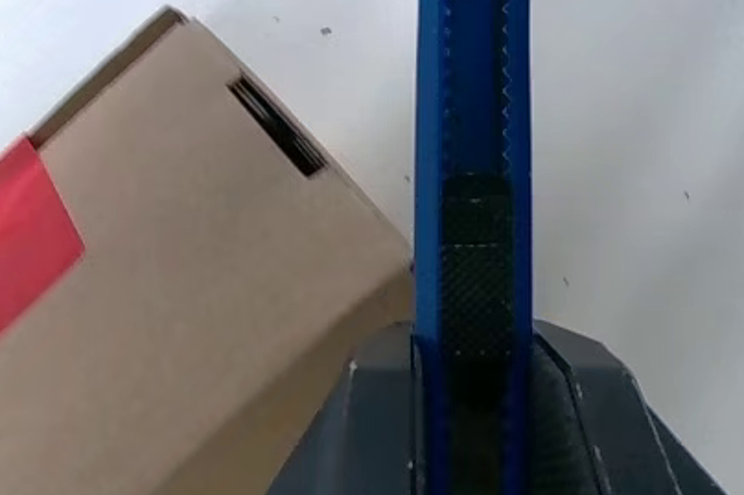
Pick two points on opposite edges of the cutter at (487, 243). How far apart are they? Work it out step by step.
Real size ≈ 1.5 cm
Endpoints: (415, 243), (531, 243)
Size in the image = 531 − 415 = 116 px
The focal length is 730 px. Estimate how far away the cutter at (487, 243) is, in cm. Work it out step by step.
Depth = focal length × real size / size in the image = 730 × 1.5 / 116 = 9.4 cm
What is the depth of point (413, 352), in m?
0.085
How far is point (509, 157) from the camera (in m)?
0.092
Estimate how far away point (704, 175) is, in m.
0.179
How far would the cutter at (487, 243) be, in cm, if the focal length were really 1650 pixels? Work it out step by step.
Depth = focal length × real size / size in the image = 1650 × 1.5 / 116 = 21.3 cm
